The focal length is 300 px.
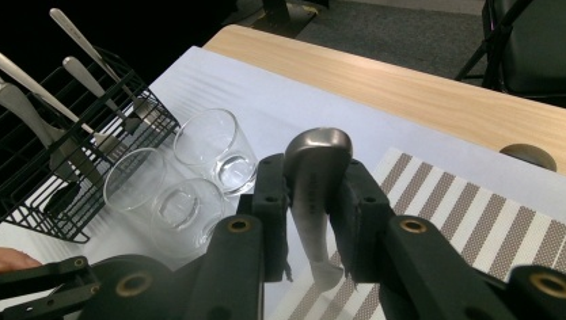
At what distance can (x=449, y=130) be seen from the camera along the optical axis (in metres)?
0.343

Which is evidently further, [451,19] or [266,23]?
[266,23]

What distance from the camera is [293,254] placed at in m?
0.298

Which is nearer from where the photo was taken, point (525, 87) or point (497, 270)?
point (497, 270)

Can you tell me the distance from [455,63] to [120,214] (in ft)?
4.277

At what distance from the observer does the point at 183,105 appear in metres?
0.472

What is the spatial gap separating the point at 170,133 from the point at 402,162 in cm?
31.8

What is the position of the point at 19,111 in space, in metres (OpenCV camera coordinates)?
(-0.213, -0.039, 0.236)

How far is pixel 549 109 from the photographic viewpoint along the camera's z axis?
0.324 meters

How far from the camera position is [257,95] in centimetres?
43.7

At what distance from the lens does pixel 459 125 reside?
34.4cm

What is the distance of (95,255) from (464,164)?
0.439 meters

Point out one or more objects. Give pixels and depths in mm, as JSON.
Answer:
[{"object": "rounded handle", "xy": [316, 182], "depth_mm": 91}]

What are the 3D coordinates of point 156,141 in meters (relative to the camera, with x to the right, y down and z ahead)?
(-0.181, -0.026, 0.422)

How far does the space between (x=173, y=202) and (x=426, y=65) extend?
1225mm

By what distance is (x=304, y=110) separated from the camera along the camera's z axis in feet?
1.300

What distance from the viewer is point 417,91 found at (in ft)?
1.264

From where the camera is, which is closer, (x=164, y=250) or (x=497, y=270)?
(x=497, y=270)
